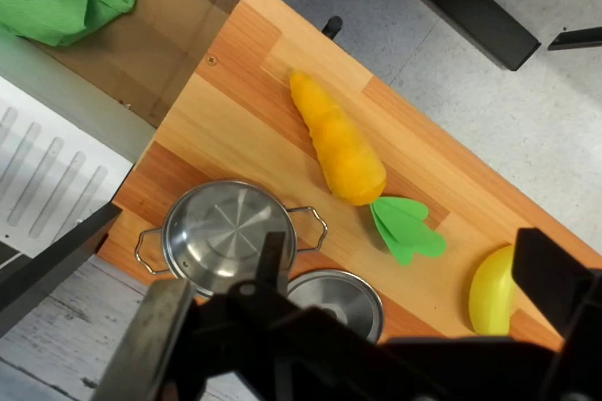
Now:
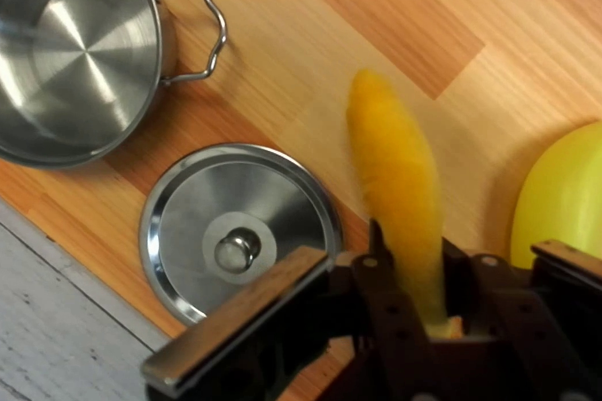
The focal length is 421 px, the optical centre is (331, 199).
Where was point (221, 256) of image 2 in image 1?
hidden
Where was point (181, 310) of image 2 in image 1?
hidden
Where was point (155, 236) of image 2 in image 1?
hidden
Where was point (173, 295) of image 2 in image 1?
hidden
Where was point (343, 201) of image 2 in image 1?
[379, 290]
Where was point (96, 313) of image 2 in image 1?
hidden
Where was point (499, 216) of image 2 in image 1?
[461, 291]
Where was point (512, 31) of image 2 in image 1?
[464, 204]
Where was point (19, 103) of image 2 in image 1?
[201, 262]
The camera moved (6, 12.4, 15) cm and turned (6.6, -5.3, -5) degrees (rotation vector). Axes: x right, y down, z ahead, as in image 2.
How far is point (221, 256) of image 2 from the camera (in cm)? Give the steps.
In image 1: hidden, so can't triangulate
Estimated depth: about 19.4 cm
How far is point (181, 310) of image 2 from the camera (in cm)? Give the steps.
In image 1: hidden, so can't triangulate
Estimated depth: about 20.4 cm
